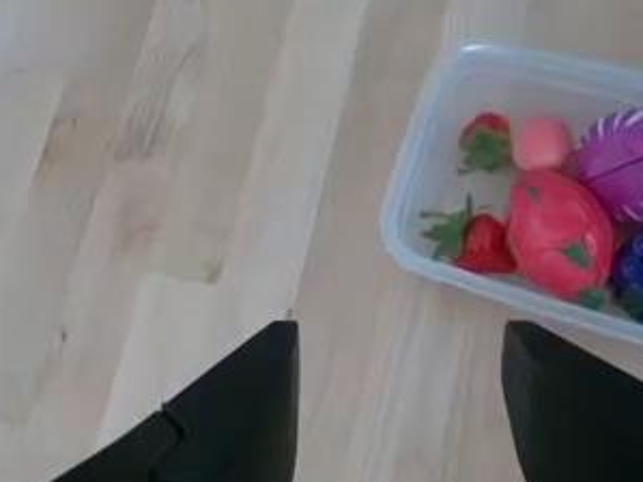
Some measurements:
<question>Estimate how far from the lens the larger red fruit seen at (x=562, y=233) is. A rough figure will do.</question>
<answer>31 centimetres.</answer>
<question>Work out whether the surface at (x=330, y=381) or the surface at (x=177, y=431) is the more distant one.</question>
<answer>The surface at (x=330, y=381).</answer>
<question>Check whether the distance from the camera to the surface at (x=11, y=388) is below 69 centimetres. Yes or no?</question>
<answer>Yes.</answer>
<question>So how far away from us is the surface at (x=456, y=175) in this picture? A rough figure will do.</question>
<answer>38 centimetres.</answer>
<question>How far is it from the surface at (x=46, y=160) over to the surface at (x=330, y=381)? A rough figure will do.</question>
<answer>23 centimetres.</answer>
